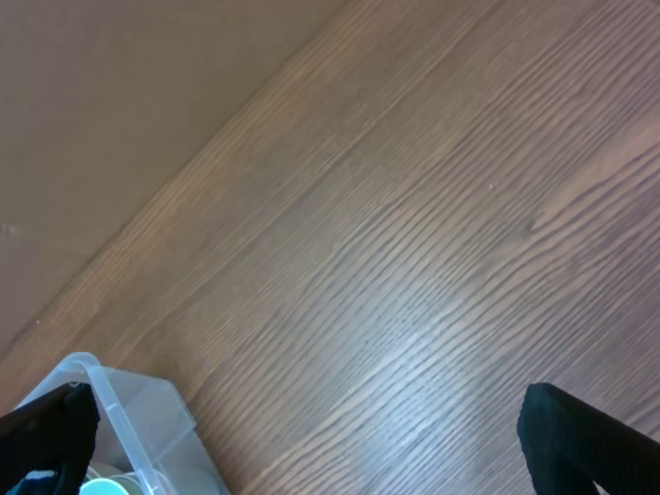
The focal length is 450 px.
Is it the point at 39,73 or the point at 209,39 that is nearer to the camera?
the point at 39,73

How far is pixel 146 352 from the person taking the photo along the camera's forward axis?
0.539 m

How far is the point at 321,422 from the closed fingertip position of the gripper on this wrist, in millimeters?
385

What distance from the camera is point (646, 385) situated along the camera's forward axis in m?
0.383

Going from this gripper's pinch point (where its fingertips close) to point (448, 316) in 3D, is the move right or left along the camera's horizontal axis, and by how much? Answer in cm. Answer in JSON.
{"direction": "right", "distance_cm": 12.2}

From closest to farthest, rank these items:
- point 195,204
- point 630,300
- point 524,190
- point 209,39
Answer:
point 630,300
point 524,190
point 209,39
point 195,204

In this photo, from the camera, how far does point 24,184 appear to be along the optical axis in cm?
47.3

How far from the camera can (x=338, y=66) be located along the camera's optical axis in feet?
1.875

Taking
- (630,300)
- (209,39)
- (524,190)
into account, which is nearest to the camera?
(630,300)

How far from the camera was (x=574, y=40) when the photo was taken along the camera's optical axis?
485mm

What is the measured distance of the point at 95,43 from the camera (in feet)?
1.392

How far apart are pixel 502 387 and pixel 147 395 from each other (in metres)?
0.343

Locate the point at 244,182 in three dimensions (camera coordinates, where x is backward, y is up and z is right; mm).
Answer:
(-566, 84, -111)

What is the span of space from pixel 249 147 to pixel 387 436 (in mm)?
380

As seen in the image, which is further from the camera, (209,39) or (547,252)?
(209,39)

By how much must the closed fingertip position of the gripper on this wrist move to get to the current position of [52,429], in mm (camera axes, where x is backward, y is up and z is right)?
(15, 0, -45)

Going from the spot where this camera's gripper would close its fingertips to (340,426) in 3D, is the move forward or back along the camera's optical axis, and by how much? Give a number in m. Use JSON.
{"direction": "forward", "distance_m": 0.351}

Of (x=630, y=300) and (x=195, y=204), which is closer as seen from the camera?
(x=630, y=300)

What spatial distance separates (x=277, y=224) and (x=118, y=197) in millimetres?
222

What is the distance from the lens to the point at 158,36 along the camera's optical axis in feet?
1.518

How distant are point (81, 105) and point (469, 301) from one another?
449 millimetres

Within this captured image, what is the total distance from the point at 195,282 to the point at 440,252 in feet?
0.962

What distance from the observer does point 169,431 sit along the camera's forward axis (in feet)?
1.412

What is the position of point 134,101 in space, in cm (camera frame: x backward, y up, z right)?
(-49.2, 16.7, -22.4)

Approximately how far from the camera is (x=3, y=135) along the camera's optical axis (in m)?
0.423

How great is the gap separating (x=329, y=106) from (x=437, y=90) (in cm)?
13.1

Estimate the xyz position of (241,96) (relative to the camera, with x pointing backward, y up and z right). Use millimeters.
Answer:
(-592, 203, -120)
